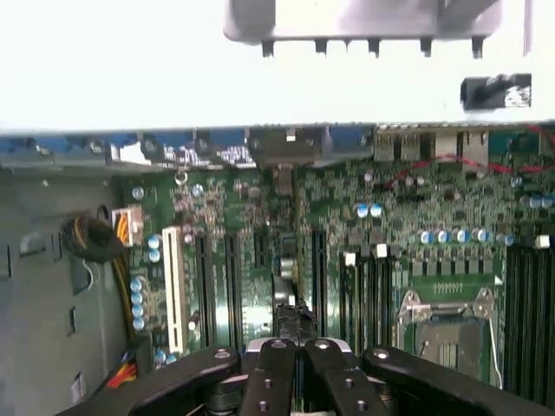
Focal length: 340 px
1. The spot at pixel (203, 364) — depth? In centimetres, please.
9.6 cm
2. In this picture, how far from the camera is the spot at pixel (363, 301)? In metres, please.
0.246 m
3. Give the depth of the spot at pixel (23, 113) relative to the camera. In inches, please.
3.5 in
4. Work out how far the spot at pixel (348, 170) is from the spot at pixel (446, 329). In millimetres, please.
139 mm
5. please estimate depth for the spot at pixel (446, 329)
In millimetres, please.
250 mm
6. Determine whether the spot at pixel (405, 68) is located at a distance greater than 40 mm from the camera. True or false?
True
